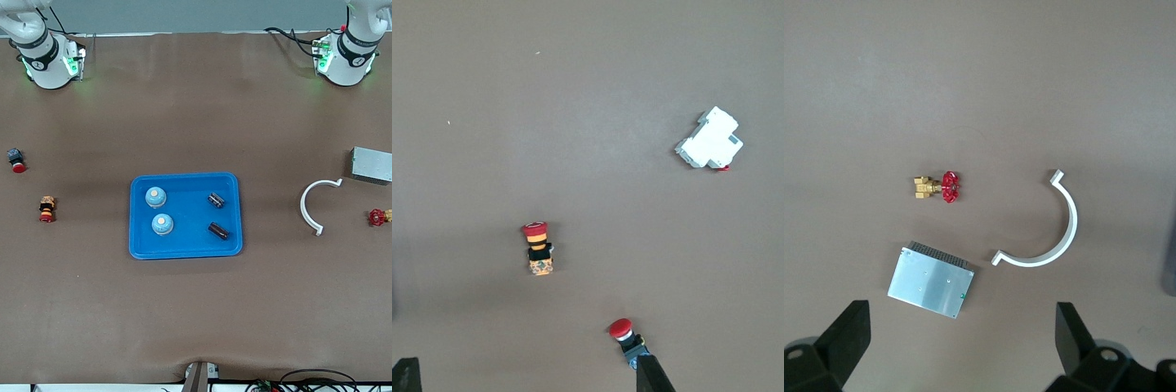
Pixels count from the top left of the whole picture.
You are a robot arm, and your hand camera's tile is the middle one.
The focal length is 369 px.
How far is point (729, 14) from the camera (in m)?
0.52
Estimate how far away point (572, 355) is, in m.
0.60
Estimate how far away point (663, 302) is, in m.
0.58
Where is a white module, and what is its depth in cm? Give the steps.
Pixel: (710, 138)
Edge pixels: (693, 168), (734, 118)
Span in the image = sqrt((734 - 693)^2 + (168 - 118)^2) = 65 px
Physical span ≈ 8.6 cm
Distance from the camera = focal length * physical span / span in the image = 369 * 8.6 / 65 = 48.8 cm
